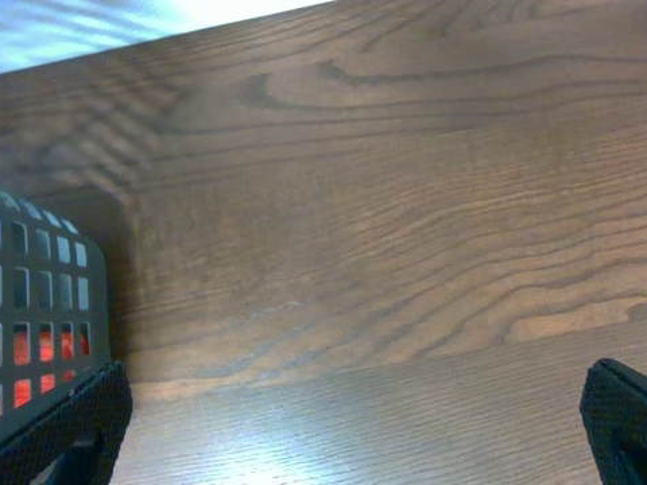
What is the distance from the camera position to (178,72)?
0.445m

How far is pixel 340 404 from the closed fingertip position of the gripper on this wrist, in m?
0.293

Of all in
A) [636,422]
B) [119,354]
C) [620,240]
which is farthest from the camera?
[119,354]

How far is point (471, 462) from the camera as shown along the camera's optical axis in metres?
0.345

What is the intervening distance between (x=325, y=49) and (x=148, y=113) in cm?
18.5

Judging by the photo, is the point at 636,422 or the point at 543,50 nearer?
the point at 636,422

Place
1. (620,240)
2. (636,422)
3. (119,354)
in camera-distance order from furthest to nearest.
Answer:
(119,354) → (620,240) → (636,422)

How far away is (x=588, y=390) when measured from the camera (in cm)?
7.7

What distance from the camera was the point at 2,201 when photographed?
301mm

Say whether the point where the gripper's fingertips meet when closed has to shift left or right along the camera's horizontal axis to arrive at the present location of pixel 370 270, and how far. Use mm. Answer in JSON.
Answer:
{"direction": "right", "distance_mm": 35}

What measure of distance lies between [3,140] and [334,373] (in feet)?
1.338

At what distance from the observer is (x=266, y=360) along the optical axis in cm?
38.5

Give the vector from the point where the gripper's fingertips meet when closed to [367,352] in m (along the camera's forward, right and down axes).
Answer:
(0.278, 0.031, 0.059)

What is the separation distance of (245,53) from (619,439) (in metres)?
0.447

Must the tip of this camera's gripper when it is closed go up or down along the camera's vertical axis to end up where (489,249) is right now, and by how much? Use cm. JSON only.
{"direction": "up", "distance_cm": 2.8}

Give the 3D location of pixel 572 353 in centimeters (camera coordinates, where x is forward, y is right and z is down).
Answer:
(34.6, 20.5, 9.2)

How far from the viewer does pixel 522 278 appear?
36.1 centimetres

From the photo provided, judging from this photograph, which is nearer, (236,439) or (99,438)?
(99,438)

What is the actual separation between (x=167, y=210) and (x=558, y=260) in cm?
35.5

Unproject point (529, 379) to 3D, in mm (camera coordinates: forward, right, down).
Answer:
(348, 169, 113)

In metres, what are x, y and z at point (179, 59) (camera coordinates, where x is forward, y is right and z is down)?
(0.447, -0.143, -0.183)

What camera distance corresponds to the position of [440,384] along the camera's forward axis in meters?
0.359

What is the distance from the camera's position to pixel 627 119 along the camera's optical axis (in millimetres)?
368

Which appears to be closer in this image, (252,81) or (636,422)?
(636,422)

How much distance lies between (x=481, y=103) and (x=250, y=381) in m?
0.325

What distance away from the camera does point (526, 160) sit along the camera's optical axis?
37.6 cm

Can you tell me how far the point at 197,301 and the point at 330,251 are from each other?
0.129 meters
